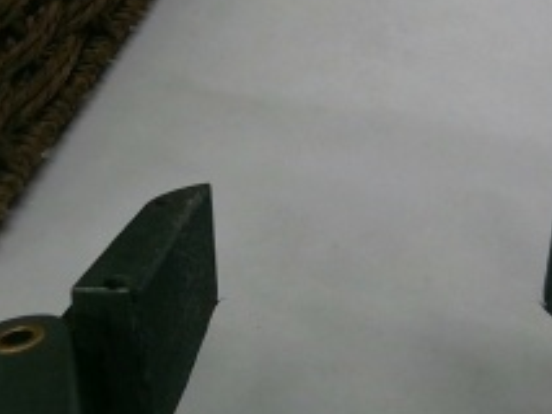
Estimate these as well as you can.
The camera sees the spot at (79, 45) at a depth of 16.8 cm.
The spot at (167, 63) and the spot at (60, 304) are 8.6 cm apart.
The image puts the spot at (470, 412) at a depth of 11.9 cm.
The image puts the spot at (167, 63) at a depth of 18.8 cm.
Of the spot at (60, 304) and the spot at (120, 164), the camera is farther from the spot at (120, 164).
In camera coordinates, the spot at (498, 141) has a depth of 16.0 cm.
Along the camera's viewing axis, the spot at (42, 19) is 15.1 cm out.
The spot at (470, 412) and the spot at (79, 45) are 14.3 cm apart.
